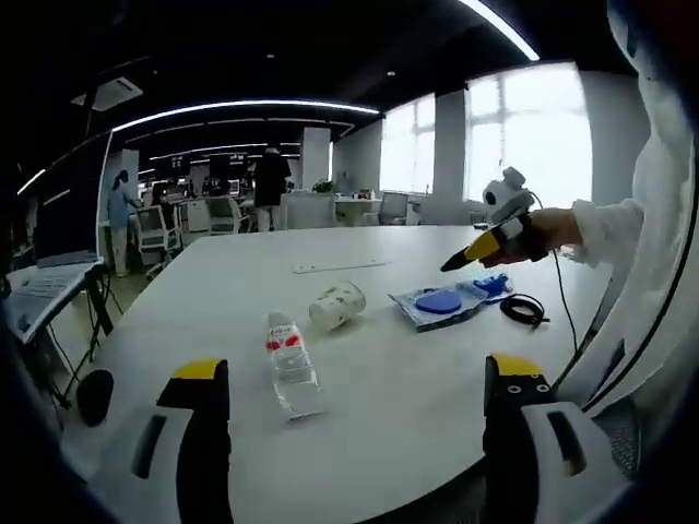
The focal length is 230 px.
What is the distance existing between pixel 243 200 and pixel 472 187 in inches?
134.94

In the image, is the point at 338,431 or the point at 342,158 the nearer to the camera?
the point at 338,431

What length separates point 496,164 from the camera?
225.8 centimetres

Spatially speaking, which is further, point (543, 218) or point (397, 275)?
point (397, 275)

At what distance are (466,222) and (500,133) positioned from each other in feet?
4.215

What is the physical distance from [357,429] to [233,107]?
5.559 metres

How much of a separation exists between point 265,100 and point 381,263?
433.6cm

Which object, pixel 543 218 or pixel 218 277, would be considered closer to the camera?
pixel 543 218

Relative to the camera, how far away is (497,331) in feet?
1.173

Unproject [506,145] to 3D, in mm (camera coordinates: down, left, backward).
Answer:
(-1344, -1768, -2055)

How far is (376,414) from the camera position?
0.216m

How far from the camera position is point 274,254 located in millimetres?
750

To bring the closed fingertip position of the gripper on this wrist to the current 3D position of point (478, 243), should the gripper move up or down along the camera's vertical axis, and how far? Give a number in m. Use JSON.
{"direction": "up", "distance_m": 0.069}

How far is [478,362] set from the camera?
286 mm

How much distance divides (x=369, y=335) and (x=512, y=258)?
263 millimetres

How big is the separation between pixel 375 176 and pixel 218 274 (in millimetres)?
4976

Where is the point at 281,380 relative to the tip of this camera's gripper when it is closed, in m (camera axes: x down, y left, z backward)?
(0.080, 0.079, -0.090)

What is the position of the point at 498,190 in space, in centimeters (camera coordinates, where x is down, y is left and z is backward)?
(-10.6, -21.9, -29.6)

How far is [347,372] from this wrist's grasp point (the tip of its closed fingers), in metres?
0.186

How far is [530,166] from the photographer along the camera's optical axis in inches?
72.08

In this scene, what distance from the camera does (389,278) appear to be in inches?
23.32

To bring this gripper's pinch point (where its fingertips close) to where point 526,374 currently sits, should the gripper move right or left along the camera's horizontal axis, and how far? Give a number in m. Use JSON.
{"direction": "right", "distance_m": 0.077}

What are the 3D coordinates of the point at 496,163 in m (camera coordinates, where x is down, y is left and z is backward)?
(-1.173, -1.704, -2.256)

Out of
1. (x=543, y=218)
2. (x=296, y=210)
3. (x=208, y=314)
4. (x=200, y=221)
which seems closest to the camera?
(x=543, y=218)

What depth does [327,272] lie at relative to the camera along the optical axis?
622 millimetres

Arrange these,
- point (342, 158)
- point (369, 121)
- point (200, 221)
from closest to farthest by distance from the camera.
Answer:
point (200, 221)
point (369, 121)
point (342, 158)

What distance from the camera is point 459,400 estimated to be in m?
0.225
